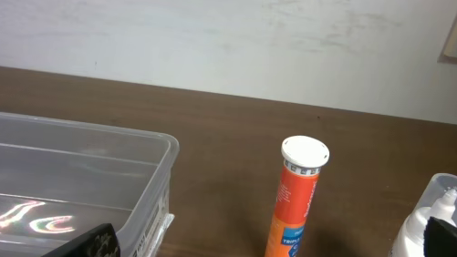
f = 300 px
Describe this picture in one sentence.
A red and orange cylindrical container with a white lid stands on a dark brown surface, with a grey bin on the left, a white bottle in a clear container on the right and a pale wall behind.

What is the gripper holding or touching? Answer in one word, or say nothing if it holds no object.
Nothing

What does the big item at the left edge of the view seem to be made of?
It seems to be made of smooth, shiny plastic.

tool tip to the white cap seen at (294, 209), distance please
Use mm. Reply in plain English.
Close to 133 mm.

